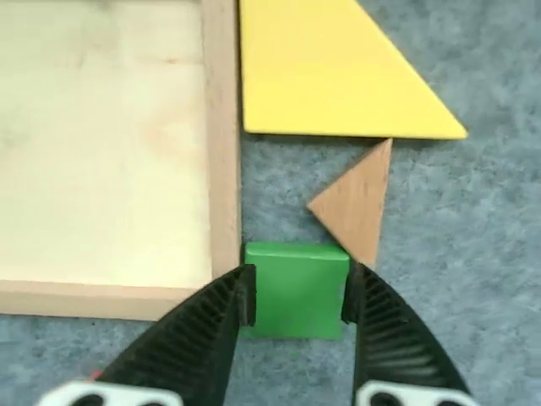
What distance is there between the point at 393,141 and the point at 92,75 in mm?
100

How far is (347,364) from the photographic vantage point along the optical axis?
0.507 ft

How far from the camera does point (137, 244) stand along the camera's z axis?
13.9cm

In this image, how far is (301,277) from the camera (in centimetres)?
13.1

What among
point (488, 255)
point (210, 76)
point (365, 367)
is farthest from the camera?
point (488, 255)

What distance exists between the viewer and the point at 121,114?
4.95 inches

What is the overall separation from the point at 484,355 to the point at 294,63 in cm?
13.3

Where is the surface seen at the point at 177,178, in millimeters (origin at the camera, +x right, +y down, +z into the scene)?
(-35, -9, 131)

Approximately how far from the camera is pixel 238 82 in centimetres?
12.0

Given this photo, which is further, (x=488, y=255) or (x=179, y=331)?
(x=488, y=255)

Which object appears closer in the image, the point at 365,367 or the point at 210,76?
the point at 365,367

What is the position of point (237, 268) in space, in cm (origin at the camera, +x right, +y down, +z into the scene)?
(-1.4, 2.1, 12.4)

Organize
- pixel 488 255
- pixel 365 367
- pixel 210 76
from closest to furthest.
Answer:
pixel 365 367
pixel 210 76
pixel 488 255

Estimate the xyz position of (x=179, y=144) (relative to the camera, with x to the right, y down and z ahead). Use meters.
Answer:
(-0.033, -0.020, 0.127)

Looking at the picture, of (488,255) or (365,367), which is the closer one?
(365,367)

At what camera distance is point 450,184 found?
0.430 feet

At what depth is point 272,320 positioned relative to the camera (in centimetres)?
13.7

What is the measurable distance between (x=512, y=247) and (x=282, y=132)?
0.304 feet

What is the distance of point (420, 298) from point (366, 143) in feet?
0.21

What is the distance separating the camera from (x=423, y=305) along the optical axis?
145 mm

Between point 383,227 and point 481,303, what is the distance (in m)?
0.05

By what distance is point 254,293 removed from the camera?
12.5 centimetres

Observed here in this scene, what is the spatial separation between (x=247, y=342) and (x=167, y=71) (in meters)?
0.10
